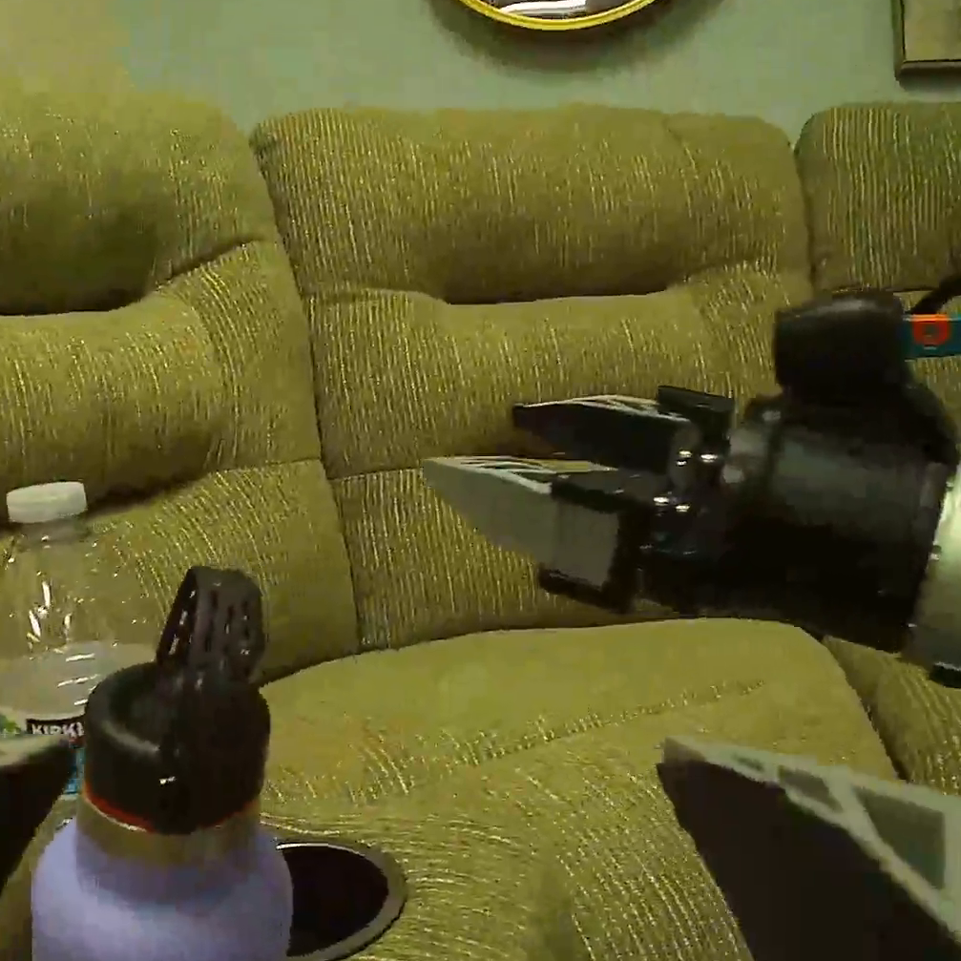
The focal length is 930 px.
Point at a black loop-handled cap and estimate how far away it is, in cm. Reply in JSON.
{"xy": [175, 724], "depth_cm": 21.1}
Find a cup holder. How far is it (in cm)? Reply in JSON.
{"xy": [344, 889], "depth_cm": 42.7}
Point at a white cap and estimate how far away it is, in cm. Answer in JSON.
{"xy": [55, 501], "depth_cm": 32.3}
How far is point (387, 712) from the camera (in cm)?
75.2
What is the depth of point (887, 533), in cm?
27.4
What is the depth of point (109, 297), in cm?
94.7
